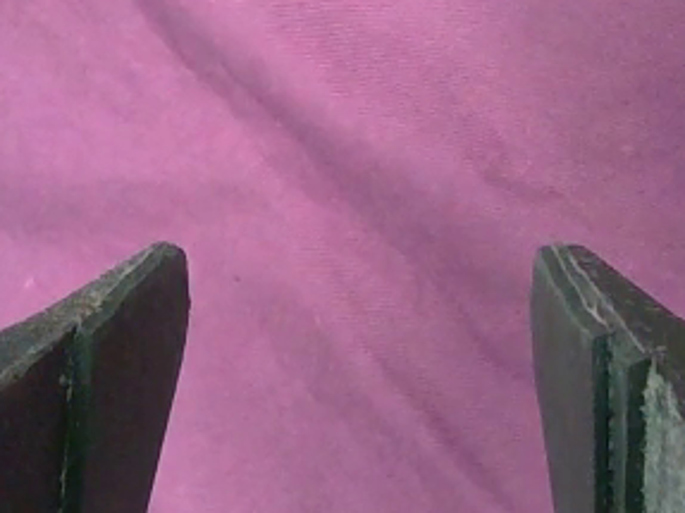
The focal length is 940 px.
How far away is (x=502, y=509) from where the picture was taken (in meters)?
0.26

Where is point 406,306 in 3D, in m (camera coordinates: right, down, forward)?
(0.018, 0.014, 0.265)

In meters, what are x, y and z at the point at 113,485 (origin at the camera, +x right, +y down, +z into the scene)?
(-0.026, 0.026, 0.114)

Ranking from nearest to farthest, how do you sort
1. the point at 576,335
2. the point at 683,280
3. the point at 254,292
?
the point at 576,335, the point at 683,280, the point at 254,292

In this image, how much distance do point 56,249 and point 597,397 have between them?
251mm

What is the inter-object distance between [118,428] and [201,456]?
198 millimetres

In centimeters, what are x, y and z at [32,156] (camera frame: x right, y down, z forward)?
(-10.4, -3.4, 32.0)

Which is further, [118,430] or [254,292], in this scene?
[254,292]

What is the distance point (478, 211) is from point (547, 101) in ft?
0.11

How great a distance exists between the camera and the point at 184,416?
1.008 ft

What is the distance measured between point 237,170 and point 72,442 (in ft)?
0.62

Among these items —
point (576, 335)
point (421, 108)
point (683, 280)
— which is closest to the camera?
point (576, 335)

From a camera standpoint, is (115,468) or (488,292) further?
(488,292)

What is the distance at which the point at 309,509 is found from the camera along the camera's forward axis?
0.29 m

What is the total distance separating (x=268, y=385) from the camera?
0.954ft

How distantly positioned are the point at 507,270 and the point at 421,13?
73mm

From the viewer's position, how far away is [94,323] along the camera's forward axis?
10.7 cm

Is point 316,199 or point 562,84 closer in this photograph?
point 562,84

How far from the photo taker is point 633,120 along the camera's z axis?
0.748ft

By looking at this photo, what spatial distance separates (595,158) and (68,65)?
0.571 ft

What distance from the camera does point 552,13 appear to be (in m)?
0.23

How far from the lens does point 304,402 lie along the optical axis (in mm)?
286

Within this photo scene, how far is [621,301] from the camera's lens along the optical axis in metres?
0.11
